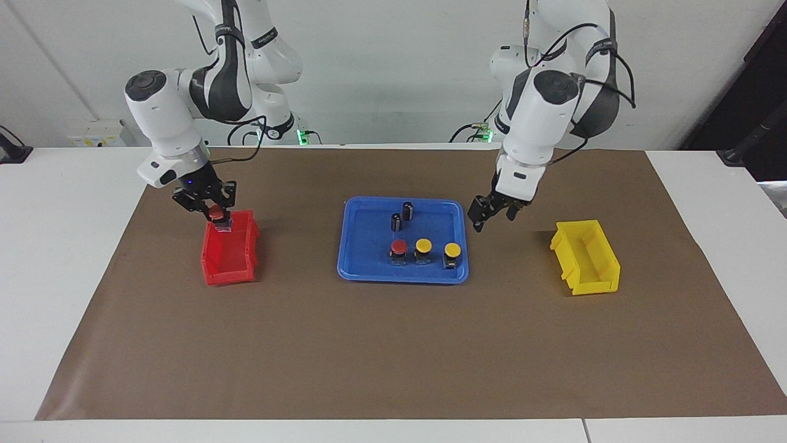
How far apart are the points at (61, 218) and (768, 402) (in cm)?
179.7
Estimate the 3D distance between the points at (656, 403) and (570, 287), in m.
0.291
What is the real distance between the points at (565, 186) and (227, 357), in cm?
103.2
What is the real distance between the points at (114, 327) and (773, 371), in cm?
151.6
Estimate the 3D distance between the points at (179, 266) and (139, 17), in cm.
113.8
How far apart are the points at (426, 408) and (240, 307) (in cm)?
49.3
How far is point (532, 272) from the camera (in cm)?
98.5
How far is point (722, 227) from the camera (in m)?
1.092
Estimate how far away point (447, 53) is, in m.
1.654
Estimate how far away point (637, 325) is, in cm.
90.7
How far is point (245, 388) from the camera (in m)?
0.810
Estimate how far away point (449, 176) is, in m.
1.176
